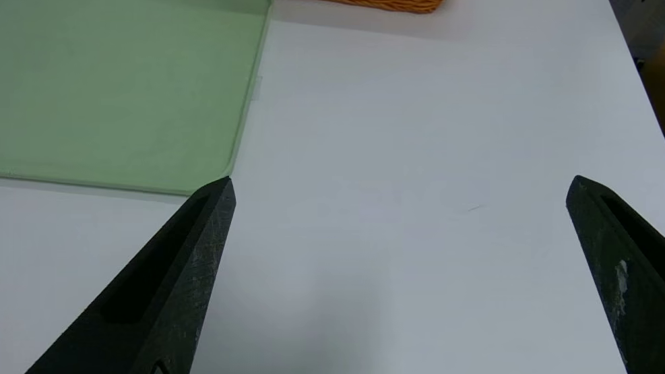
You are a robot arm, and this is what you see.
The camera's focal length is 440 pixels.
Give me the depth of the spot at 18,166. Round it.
That's 34 cm.
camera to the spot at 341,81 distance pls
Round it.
The depth is 42 cm.
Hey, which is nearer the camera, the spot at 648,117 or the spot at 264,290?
The spot at 264,290, I think.
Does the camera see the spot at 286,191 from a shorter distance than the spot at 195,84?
yes
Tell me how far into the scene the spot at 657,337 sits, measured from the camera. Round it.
The spot at 657,337 sits about 7 cm away.
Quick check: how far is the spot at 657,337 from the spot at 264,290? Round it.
Looks like 26 cm.
